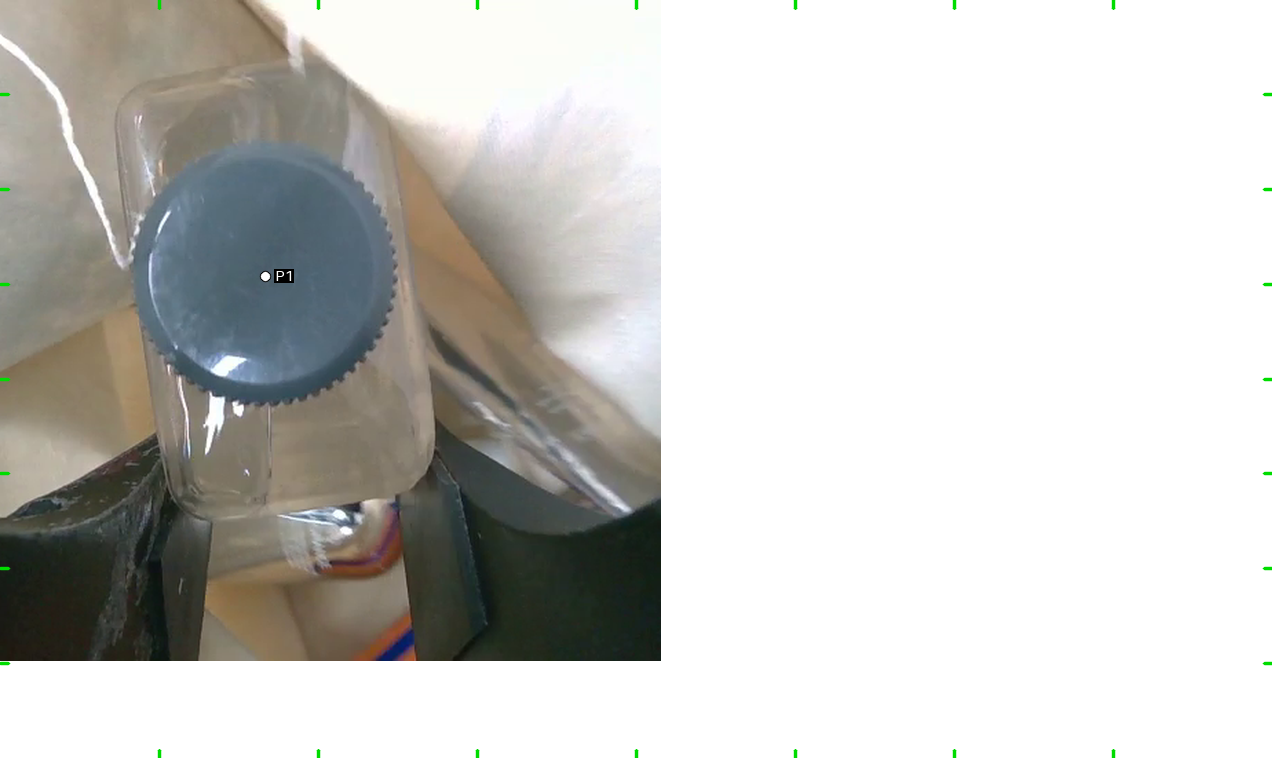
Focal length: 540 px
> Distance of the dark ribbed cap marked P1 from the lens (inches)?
2.7in.
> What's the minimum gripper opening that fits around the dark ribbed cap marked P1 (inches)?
1.3in.
